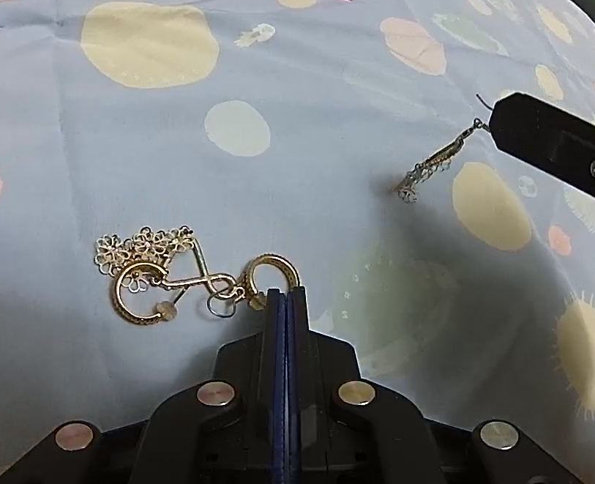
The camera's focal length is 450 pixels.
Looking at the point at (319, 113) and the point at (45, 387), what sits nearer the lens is the point at (45, 387).
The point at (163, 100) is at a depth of 14.6 cm.
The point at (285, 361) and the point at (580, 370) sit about 16.7 cm from each other.
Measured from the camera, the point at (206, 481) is 7.0 cm away.
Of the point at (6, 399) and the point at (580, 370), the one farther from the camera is the point at (580, 370).
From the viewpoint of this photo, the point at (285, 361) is 9.8 cm away.
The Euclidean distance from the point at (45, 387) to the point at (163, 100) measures 10.0 cm.
